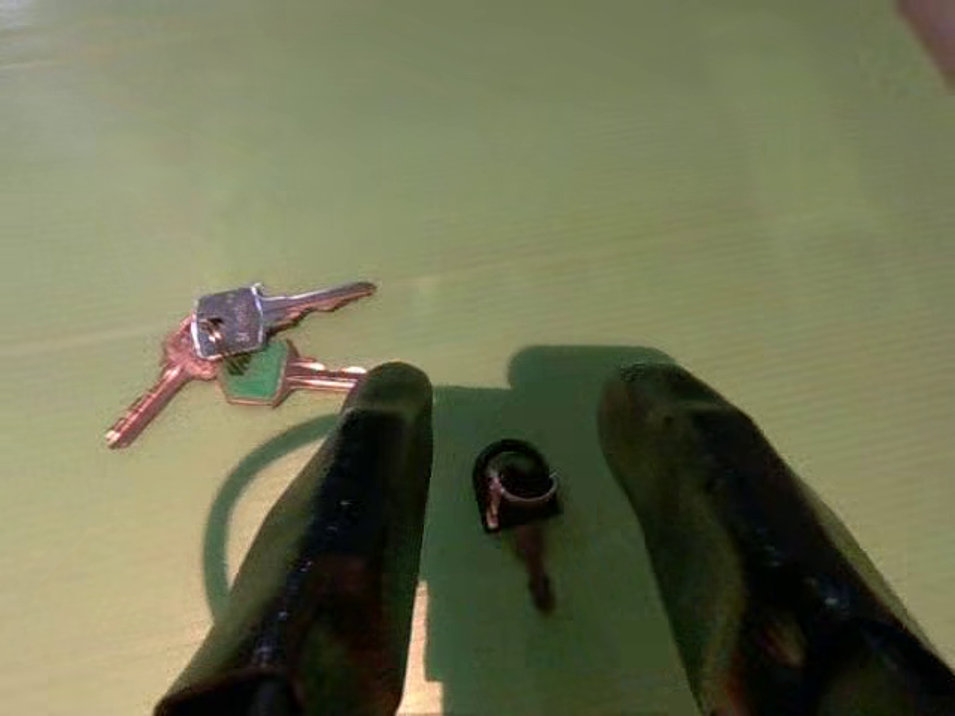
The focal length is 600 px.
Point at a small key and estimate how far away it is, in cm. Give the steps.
Pixel: (181, 364)
Opposite edges: (110, 447), (195, 353)
Apparent size = √((195 - 110)² + (447 - 353)²) = 127 px
Physical size ≈ 2.9 cm
Depth = focal length · physical size / apparent size = 600 · 2.9 / 127 = 13.7 cm
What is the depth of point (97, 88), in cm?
18.3
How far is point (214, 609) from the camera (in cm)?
13.3
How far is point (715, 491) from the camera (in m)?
0.07
